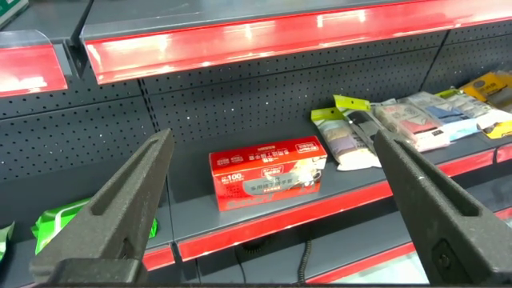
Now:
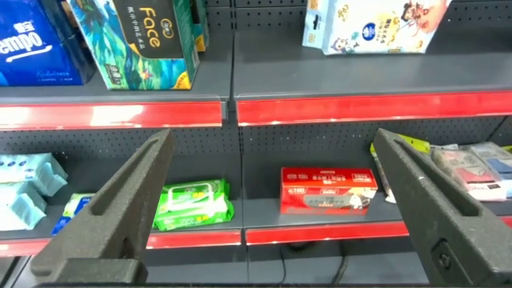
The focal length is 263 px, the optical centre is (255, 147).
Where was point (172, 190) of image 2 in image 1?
[62, 213]
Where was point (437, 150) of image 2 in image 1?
[377, 107]
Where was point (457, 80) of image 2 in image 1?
out of view
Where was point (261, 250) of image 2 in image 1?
[212, 258]
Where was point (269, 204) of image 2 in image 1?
[204, 203]
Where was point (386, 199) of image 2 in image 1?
[338, 168]
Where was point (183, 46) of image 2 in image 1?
out of view
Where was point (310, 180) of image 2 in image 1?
[247, 161]
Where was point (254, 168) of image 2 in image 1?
[182, 163]
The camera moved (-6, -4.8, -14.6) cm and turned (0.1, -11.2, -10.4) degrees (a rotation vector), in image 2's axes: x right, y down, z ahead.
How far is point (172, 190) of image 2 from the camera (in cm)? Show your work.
In image 1: (62, 213)
Lens distortion: small
Without the rotation = (62, 213) rotated by (-0.1, 11.2, 10.4) degrees = (124, 178)
Shift in x = 124 − 172 = -48 px
Pixels from centre = 124 − 255 = -131 px
Depth = (focal length × move right − pixels from centre × move ahead) ÷ shift = (263 × (-6) − (-131) × (-14.6)) ÷ (-48) = (-1578 − 1912.6) ÷ (-48) = -3490.6 ÷ (-48) = 72.7 cm
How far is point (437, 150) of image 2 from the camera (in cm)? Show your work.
In image 1: (377, 107)
Lens distortion: small
Without the rotation = (377, 107) rotated by (-0.1, 11.2, 10.4) degrees = (453, 133)
Shift in y = 133 − 150 = -17 px
Pixels from centre = 133 − 147 = -14 px
Depth = (focal length × move down − pixels from centre × move ahead) ÷ shift = (263 × (-4.8) − (-14) × (-14.6)) ÷ (-17) = (-1262.4 − 204.4) ÷ (-17) = -1466.8 ÷ (-17) = 86.3 cm
